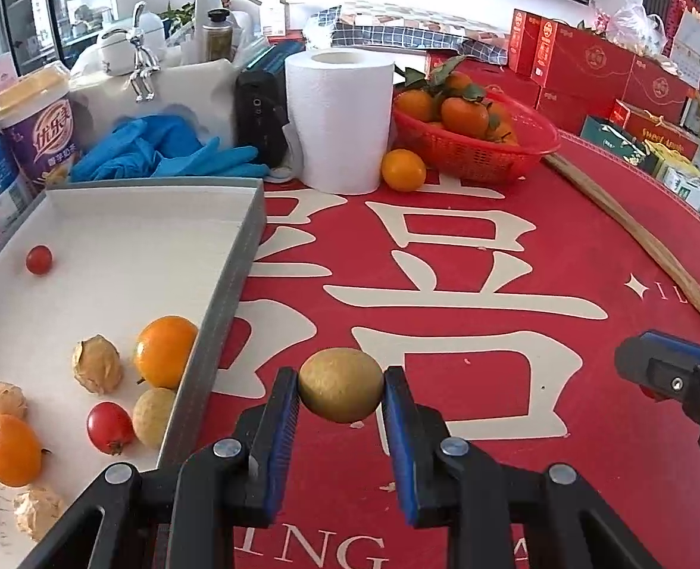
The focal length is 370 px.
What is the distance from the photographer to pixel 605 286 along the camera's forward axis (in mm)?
221

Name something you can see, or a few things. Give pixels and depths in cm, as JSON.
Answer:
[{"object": "red tabletop", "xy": [467, 261], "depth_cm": 22.9}, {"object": "white tray", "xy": [223, 297], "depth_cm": 16.9}, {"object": "round yellow-brown fruit", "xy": [340, 385], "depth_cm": 10.4}]

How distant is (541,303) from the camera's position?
0.207 metres

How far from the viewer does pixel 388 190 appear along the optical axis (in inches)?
11.04

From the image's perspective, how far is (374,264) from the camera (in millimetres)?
225

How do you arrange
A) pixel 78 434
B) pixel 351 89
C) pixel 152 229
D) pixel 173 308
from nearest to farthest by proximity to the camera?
pixel 78 434 < pixel 173 308 < pixel 351 89 < pixel 152 229

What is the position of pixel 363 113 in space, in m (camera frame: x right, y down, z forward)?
(0.010, -0.117, 0.233)

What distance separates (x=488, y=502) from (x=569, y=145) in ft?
1.549

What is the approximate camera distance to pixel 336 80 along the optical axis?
211 mm

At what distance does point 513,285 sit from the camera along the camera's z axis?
21.7 centimetres

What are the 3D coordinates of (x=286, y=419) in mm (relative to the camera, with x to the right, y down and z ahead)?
(-17, 36, 91)

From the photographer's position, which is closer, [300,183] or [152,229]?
[152,229]

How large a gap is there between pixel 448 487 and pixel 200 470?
5.2cm

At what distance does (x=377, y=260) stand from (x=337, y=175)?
0.079 metres

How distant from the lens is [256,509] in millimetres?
61

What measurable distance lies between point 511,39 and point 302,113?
4.975ft

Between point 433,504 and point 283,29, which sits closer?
point 433,504

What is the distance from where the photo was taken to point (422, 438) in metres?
0.080
